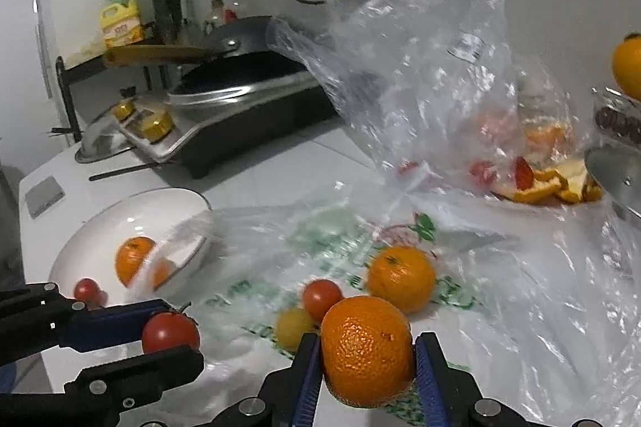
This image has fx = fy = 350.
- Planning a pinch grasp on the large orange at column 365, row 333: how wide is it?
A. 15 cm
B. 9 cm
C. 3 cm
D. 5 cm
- C
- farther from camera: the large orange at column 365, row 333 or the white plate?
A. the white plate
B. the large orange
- A
